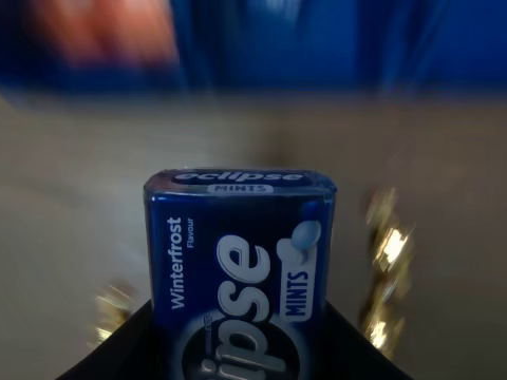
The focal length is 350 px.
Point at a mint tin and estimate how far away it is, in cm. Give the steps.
Location: (239, 265)
Endpoints: (151, 274), (326, 274)
Size in the image = 326 - 151 = 175 px
Physical size: about 3.5 cm
Distance = focal length * physical size / size in the image = 350 * 3.5 / 175 = 7.0 cm
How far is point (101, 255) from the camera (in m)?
0.206
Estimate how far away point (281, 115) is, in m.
0.201
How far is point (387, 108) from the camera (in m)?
0.200
